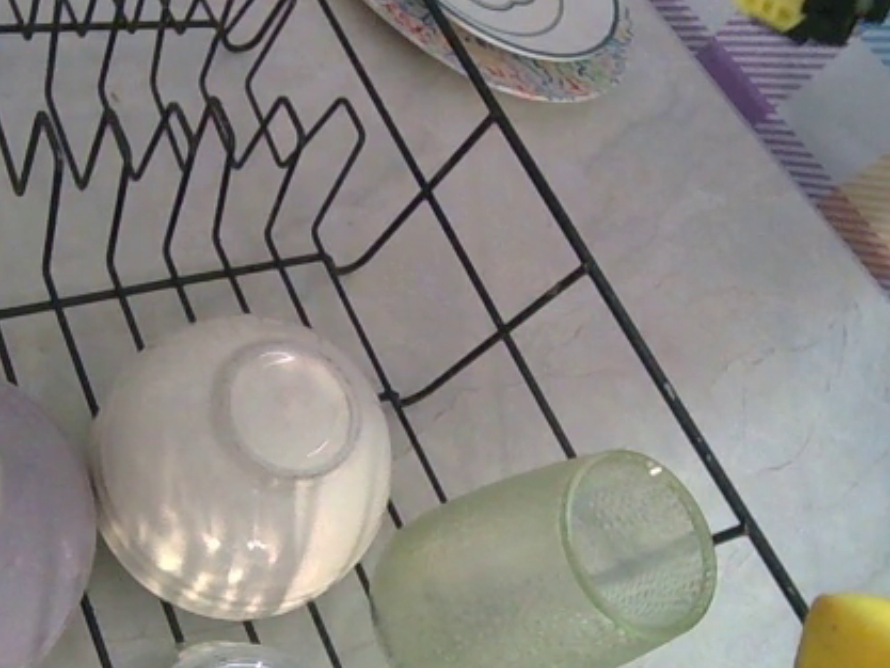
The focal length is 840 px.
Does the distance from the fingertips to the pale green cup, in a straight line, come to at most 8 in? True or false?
True

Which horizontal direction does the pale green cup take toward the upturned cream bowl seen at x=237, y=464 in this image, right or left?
Left

